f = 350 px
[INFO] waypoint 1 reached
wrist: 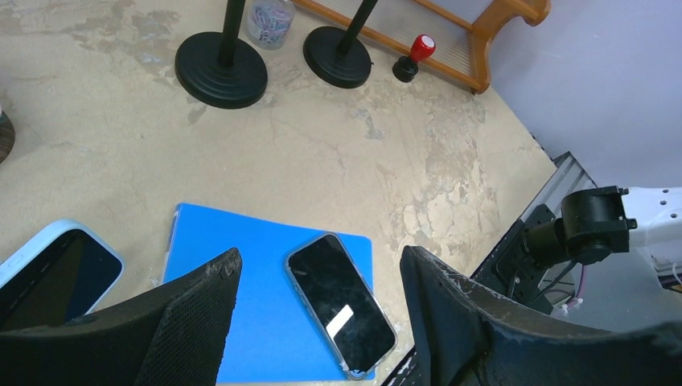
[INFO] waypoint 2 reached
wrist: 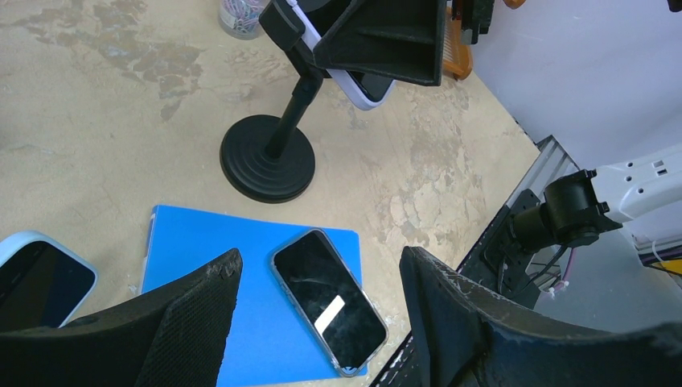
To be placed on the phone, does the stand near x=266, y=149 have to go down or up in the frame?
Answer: down
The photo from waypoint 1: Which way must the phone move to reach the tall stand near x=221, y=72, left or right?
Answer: left
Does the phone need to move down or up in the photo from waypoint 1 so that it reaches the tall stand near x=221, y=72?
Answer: up
